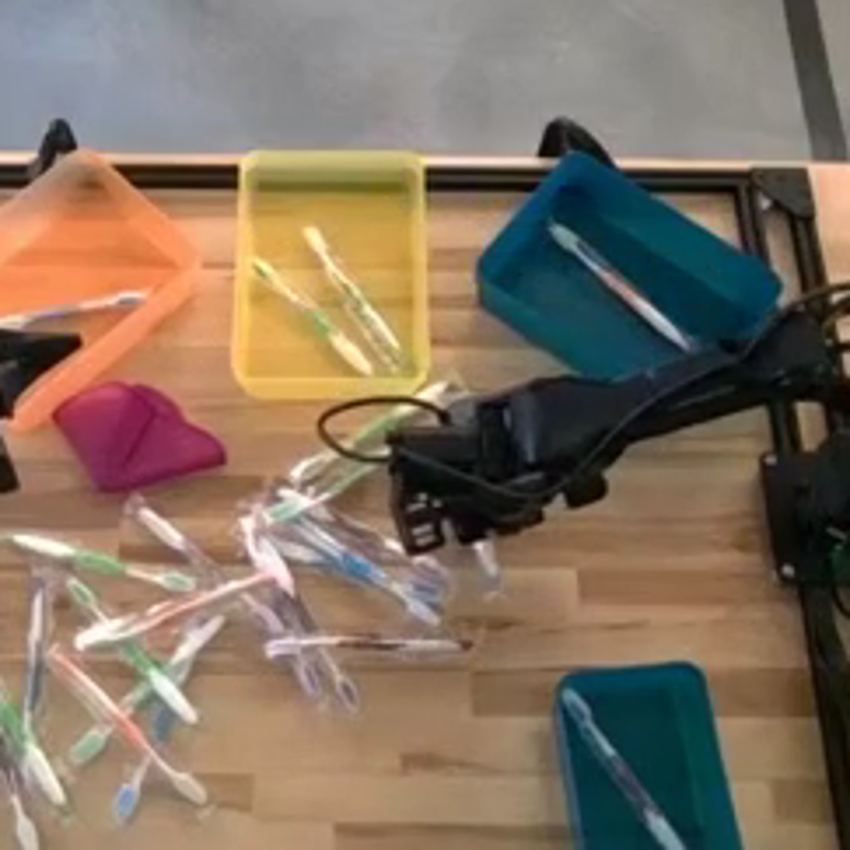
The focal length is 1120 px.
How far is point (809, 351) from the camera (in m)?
0.690
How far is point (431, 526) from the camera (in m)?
0.946
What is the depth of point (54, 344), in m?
0.843
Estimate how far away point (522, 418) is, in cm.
81.1
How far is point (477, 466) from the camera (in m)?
0.850
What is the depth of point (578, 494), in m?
0.968
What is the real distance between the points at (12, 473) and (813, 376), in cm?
55.9
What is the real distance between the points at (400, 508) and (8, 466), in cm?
32.7
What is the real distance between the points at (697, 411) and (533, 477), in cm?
12.9
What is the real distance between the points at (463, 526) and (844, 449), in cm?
31.4
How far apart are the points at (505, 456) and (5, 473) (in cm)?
37.5
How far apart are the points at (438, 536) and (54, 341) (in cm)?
35.8
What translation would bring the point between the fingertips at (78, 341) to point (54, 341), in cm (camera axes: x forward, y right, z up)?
-1.6, -1.5, 0.0
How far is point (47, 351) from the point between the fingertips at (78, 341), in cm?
2.8
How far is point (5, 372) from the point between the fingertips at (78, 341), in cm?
6.0
